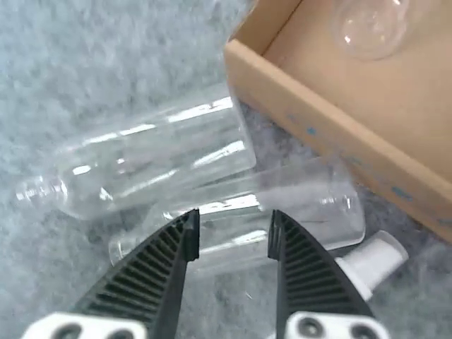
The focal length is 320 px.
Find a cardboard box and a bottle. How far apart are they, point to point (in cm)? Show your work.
Cardboard box: pixel (382, 112), depth ≈ 17.1 cm
Bottle: pixel (188, 144), depth ≈ 17.7 cm
Offset in the image plane ≈ 10.6 cm
Depth offset = 17.7 - 17.1 = 0.6 cm
Straight-line distance = √(offset in the image plane² + depth offset²) = √(10.6² + 0.6²) = 10.6 cm
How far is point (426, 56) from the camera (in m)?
0.174
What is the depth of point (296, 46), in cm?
18.0
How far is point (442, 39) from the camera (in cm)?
17.5
